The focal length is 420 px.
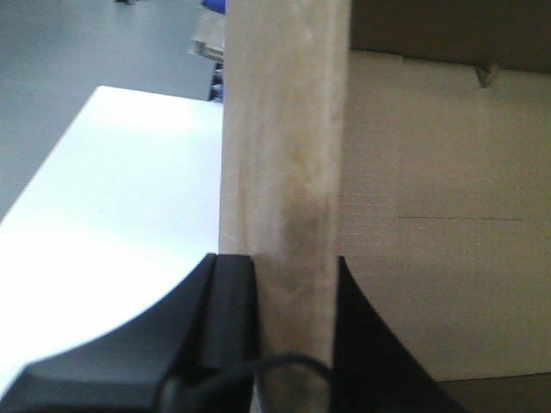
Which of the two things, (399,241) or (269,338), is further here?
(399,241)

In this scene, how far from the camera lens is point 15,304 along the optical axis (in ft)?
1.60

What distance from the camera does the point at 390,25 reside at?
0.31 m

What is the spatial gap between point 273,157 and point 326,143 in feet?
0.09

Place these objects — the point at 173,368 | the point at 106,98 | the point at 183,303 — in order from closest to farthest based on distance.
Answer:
the point at 173,368
the point at 183,303
the point at 106,98

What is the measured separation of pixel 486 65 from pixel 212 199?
419mm

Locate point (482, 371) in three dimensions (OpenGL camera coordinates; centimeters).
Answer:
(17.8, -15.0, -34.8)

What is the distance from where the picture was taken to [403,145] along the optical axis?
1.132ft

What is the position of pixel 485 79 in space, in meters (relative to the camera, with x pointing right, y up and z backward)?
(0.190, 0.094, -0.368)

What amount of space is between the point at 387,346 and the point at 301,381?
0.02 meters

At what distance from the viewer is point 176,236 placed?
60.2 cm

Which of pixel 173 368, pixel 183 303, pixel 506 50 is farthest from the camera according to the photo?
pixel 506 50

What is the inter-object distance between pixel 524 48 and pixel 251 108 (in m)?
0.30

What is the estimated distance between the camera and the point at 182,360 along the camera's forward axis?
6.6 centimetres

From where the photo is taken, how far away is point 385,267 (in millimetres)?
340

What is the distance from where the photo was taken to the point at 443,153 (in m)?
0.35

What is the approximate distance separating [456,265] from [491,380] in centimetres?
9.8

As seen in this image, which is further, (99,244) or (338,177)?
(99,244)

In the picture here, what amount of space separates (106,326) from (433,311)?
13.94 inches

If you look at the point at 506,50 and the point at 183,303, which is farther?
the point at 506,50

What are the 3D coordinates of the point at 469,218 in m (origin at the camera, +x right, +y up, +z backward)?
(0.171, -0.026, -0.356)

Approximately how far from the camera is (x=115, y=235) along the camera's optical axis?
58.4cm

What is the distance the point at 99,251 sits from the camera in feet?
1.84
